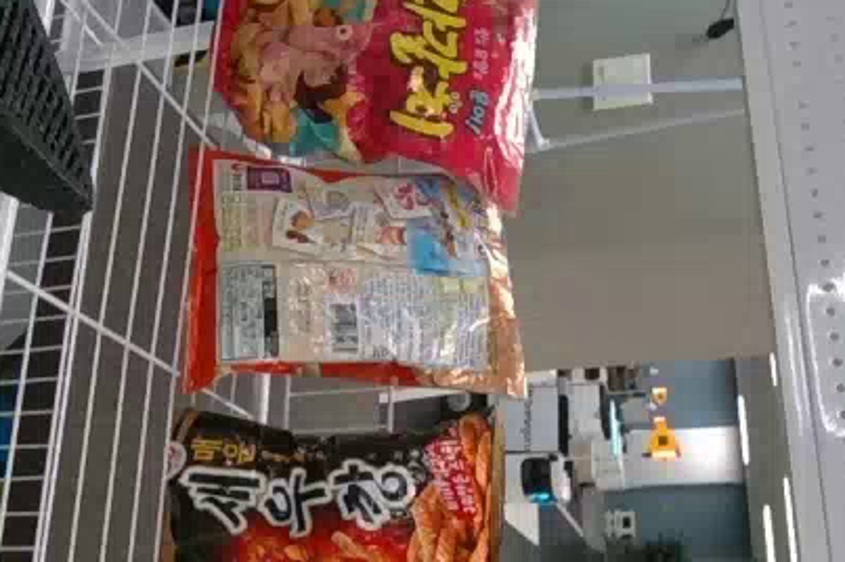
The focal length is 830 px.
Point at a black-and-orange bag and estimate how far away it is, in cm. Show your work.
Position in the image: (334, 560)
Edge pixels: (161, 558), (499, 556)
Span in pixels = √((499 − 161)² + (558 − 556)²) = 338 px
Physical span ≈ 18.9 cm
Distance from the camera = focal length × physical span ÷ span in pixels = 830 × 18.9 ÷ 338 = 46.4 cm
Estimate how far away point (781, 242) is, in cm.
51.2
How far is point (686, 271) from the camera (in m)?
1.715
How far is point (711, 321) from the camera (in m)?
1.972
